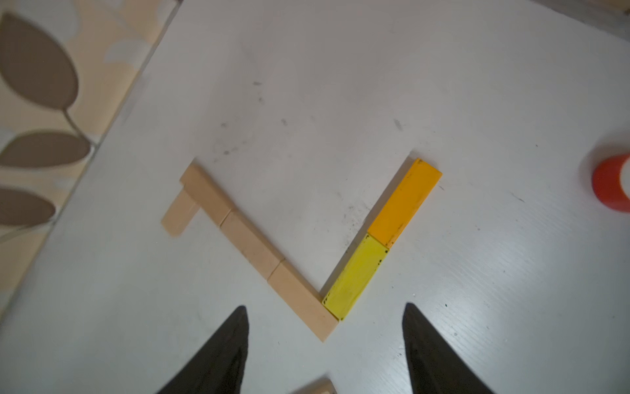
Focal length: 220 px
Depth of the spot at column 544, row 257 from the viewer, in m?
Maybe 0.217 metres.
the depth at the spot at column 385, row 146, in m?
0.269 metres or so.
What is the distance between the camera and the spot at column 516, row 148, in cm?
That's 23.2 centimetres.
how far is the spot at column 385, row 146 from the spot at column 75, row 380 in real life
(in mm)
They're about 592 millimetres apart.
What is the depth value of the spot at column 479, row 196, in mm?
Looks like 237 millimetres.
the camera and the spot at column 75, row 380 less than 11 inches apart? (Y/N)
N
